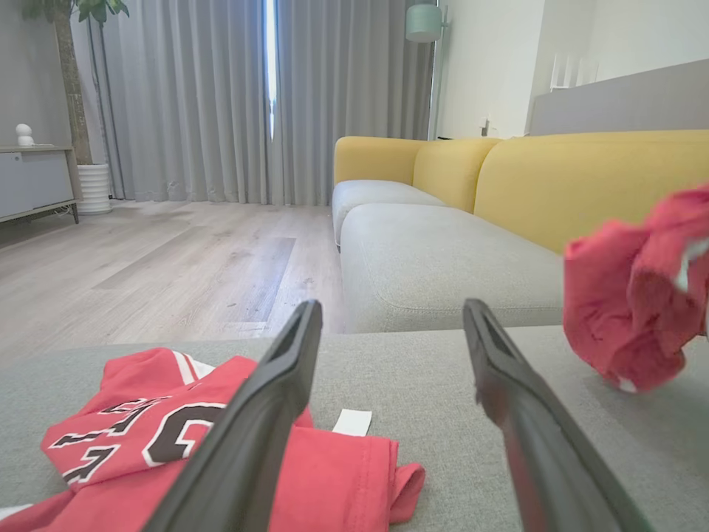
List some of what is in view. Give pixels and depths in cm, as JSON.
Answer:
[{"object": "sofa", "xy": [619, 170], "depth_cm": 79.7}]

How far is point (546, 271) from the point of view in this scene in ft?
2.402

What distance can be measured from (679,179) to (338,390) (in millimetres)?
776

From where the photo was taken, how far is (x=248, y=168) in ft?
11.510

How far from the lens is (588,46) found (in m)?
1.634

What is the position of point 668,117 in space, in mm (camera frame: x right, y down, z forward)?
(926, -442, 974)

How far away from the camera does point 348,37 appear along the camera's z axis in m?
3.246

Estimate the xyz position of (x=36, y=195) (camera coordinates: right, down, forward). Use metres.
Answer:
(-1.783, -0.396, 2.157)

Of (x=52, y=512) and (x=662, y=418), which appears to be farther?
(x=662, y=418)

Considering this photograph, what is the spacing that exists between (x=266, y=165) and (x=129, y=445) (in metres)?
3.538

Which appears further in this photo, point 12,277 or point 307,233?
point 307,233

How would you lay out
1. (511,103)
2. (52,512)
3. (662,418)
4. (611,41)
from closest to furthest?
(52,512) < (662,418) < (611,41) < (511,103)

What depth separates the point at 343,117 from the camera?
343.1 cm

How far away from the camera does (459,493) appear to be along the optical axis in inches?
8.39

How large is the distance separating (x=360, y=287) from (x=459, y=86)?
2503 millimetres

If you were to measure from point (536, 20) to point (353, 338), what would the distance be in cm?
194.8

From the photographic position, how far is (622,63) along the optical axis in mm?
1441

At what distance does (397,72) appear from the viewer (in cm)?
334.9
